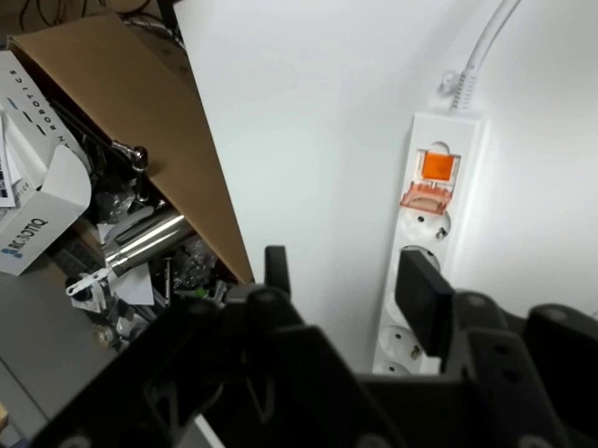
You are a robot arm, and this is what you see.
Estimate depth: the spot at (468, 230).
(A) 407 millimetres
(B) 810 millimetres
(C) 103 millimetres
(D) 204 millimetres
A
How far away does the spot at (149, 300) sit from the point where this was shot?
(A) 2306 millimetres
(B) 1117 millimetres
B
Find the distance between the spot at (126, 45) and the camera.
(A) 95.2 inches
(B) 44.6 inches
B
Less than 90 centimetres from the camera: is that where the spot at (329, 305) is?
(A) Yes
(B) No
A
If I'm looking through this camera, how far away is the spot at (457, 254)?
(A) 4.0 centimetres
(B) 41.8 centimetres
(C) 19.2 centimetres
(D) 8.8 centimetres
B
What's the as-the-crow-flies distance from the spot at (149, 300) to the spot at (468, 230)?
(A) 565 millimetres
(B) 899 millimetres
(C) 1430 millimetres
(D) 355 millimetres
B
